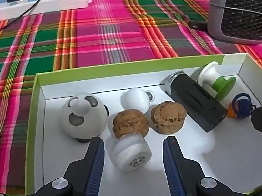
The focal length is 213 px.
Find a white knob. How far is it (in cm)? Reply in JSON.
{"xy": [135, 97], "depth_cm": 18.9}
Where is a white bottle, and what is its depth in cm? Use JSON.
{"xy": [130, 152], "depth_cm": 14.5}
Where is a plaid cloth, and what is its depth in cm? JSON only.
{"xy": [98, 27], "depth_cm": 32.4}
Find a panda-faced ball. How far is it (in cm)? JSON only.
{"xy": [83, 117], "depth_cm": 17.3}
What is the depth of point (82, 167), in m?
0.092
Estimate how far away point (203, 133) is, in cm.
18.9
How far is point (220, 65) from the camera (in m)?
0.234
